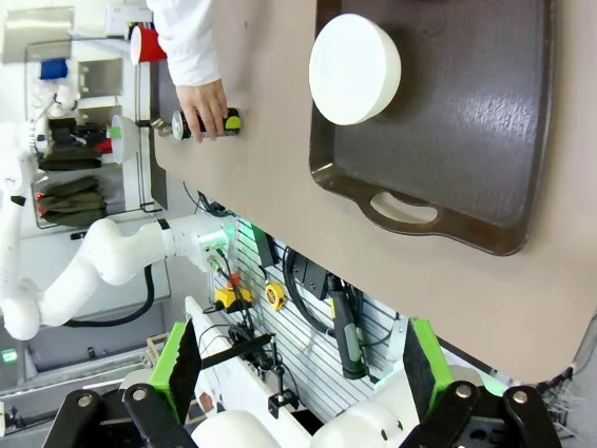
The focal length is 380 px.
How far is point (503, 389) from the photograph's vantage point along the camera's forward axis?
17.72 inches

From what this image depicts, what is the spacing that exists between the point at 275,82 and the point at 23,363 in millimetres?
4878

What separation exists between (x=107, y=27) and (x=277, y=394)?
4.113 m

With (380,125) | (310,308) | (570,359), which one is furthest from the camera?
(310,308)

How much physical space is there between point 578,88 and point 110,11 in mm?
4461

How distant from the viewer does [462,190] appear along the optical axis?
0.340 metres

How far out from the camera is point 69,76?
133.04 inches

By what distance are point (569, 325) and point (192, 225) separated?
0.980 m

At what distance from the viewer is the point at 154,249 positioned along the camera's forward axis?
3.304ft

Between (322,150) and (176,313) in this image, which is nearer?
(322,150)

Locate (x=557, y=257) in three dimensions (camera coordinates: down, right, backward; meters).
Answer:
(0.029, 0.218, -0.270)

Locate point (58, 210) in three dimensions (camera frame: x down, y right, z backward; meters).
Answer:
(-0.151, -2.661, -3.663)

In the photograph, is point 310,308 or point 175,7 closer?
point 175,7

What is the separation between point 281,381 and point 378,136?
0.806 metres

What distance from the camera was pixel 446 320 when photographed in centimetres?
37.8

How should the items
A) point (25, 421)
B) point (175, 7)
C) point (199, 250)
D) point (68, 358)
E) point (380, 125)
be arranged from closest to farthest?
point (380, 125) → point (175, 7) → point (25, 421) → point (199, 250) → point (68, 358)

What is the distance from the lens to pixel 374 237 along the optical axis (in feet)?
1.471

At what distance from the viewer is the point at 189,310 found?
54.56 inches

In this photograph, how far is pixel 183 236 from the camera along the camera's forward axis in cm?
105.2

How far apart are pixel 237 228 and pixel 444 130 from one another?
31.24 inches

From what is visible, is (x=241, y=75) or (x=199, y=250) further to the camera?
(x=199, y=250)

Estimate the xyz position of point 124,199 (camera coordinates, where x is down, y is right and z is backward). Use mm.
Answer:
(-295, -2112, -4323)

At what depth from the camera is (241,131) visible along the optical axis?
0.670m
